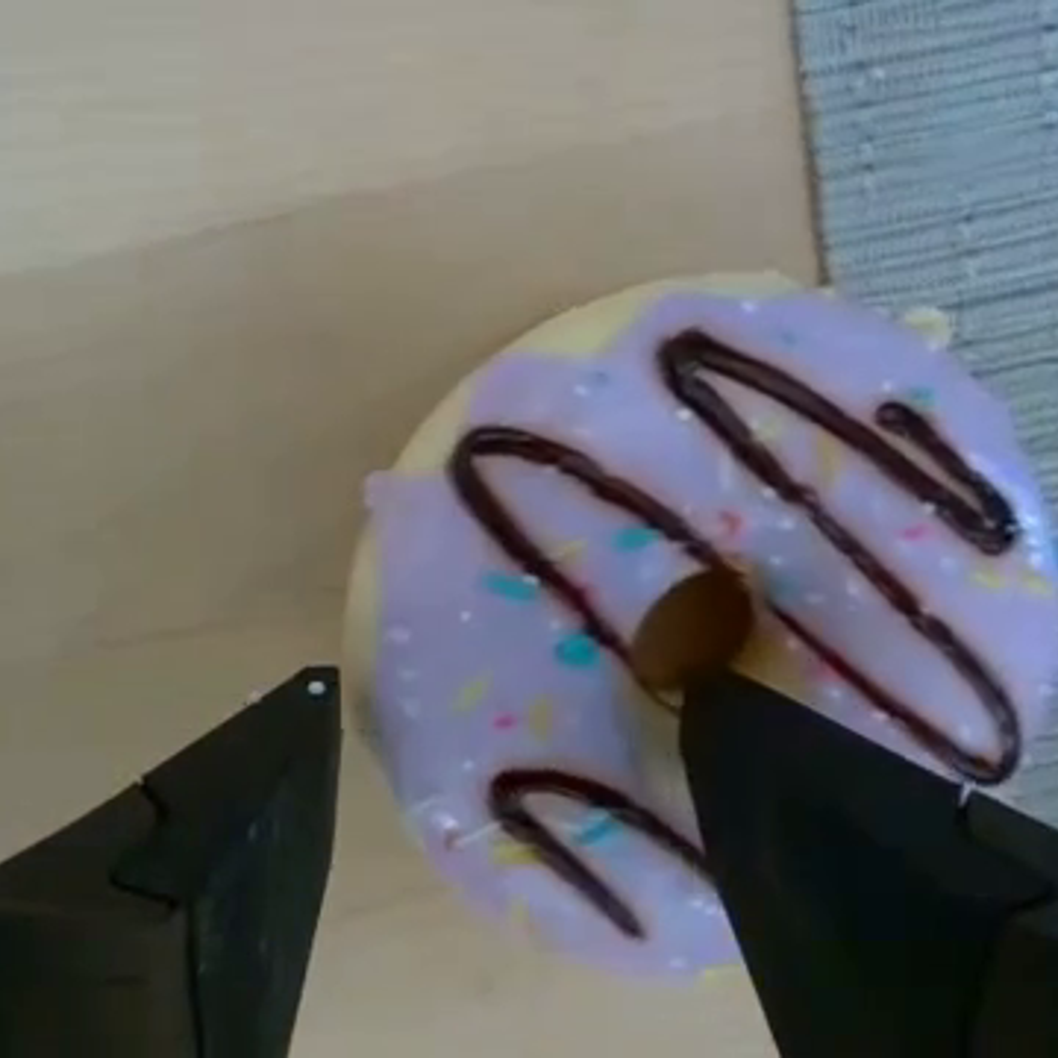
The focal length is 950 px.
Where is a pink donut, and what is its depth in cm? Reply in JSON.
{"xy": [724, 421], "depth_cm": 9.5}
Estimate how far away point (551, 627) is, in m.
0.098
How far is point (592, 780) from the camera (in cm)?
10.1
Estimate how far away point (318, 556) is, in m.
0.124
